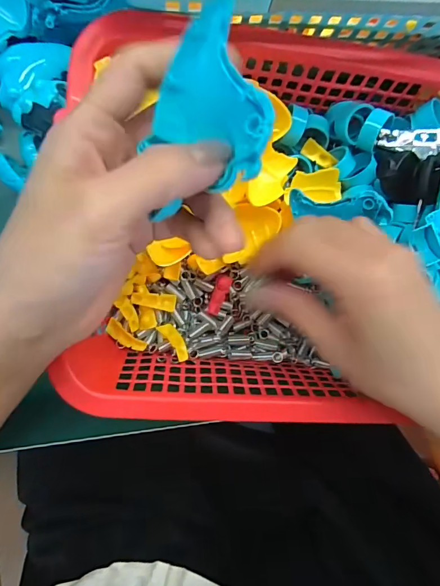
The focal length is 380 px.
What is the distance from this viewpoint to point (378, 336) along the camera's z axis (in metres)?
0.170

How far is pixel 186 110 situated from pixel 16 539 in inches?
21.38

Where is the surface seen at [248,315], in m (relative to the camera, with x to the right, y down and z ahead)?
(0.021, 0.016, 0.276)

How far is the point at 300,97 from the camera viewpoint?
0.252 metres

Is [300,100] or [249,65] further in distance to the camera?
[300,100]

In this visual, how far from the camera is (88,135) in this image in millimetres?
143

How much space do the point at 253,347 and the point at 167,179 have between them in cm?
16.6

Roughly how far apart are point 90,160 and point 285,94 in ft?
0.541

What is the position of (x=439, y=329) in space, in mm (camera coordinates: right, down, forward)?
(102, 17, 178)

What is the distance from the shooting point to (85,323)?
0.547 ft

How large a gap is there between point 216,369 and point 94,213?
0.148m

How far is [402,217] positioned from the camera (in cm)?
25.2

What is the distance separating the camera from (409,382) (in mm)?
176

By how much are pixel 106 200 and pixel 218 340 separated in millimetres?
156

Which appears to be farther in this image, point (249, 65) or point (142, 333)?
point (142, 333)

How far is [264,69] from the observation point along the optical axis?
23.3 centimetres

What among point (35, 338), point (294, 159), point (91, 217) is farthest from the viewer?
point (294, 159)

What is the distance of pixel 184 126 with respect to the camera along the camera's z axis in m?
0.155

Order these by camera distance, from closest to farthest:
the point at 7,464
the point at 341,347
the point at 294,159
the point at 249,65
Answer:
the point at 341,347, the point at 249,65, the point at 294,159, the point at 7,464

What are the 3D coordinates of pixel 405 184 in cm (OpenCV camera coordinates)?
(11.9, -7.0, 24.5)

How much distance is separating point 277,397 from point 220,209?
0.394 ft

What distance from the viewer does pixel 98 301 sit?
0.538ft

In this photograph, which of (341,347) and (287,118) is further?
(287,118)
